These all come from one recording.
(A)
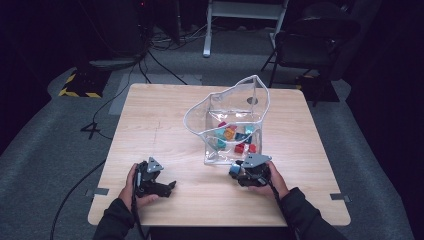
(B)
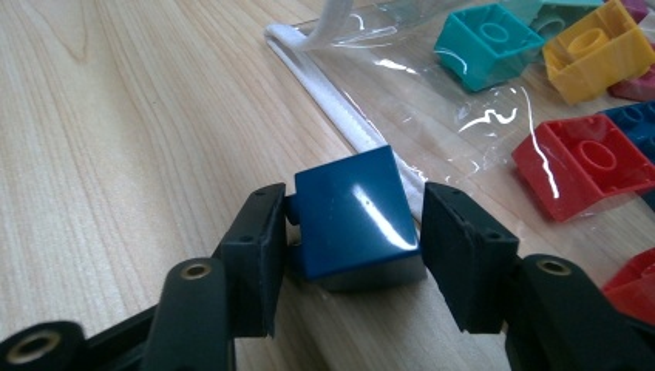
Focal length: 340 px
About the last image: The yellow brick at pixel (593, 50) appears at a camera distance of 5.6 inches.
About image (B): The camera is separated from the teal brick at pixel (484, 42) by 5.5 inches.
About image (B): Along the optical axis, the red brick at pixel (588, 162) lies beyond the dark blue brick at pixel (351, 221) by 1.2 inches.
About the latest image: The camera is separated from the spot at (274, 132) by 5.2 inches.
